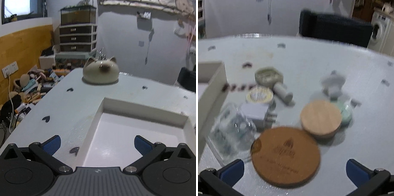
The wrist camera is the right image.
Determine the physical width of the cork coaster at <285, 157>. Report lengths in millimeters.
Probably around 96 millimeters.
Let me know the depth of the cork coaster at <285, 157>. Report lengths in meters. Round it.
Roughly 0.21 meters.
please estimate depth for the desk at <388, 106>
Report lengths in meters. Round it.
I'd estimate 0.33 meters.
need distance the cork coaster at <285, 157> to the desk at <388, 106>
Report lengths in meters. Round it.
About 0.27 meters, straight-line.
